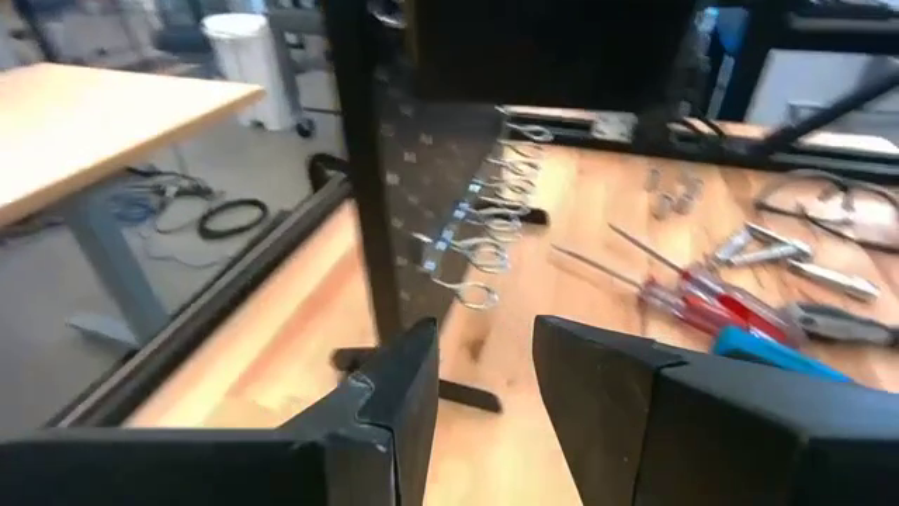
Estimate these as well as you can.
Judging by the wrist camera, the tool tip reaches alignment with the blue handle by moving down.
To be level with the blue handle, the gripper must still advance 8 inches.
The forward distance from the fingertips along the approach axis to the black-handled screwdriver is 9 inches.
